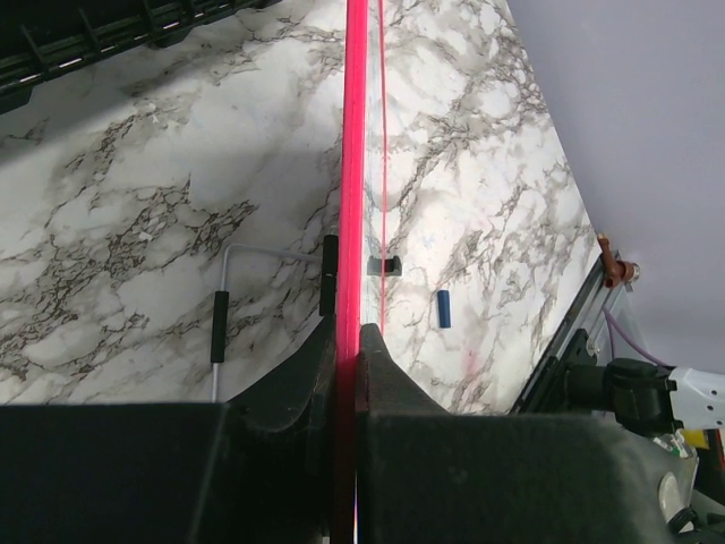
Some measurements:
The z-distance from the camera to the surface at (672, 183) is 69.7 centimetres.
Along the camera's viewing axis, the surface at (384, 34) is 48.4 centimetres out.
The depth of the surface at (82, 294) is 27.9 centimetres.
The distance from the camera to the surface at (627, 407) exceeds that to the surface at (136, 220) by 25.0 centimetres.
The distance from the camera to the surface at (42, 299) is 26.5 centimetres.
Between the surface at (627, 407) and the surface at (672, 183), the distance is 38.0 centimetres.
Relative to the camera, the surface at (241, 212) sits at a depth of 35.5 centimetres.
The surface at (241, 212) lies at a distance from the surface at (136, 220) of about 7.9 centimetres.
